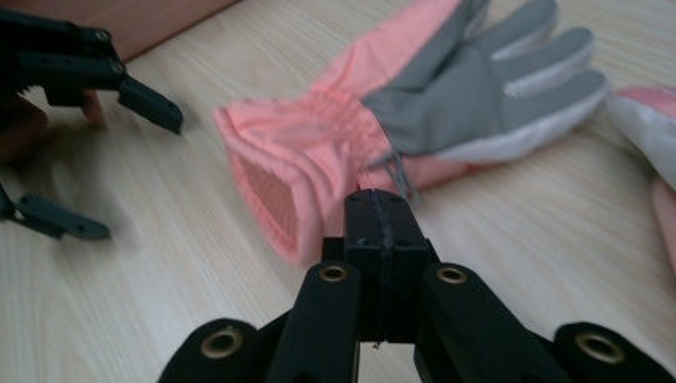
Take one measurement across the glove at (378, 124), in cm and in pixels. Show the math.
Physical size ~ 19.0 cm
Edges: (241, 194), (543, 41)
Apparent size = sqrt((543 - 241)**2 + (194 - 41)**2) = 339 px
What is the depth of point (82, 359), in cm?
16.5
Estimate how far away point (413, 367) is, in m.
0.142
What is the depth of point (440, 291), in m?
0.067
